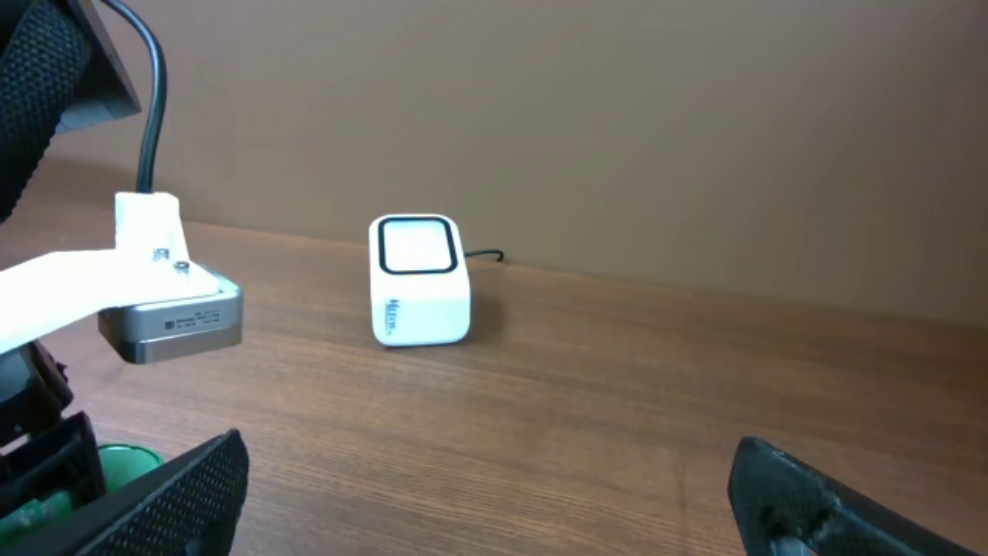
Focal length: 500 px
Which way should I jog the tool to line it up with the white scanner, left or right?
left
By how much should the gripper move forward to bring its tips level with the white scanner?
33.6 cm
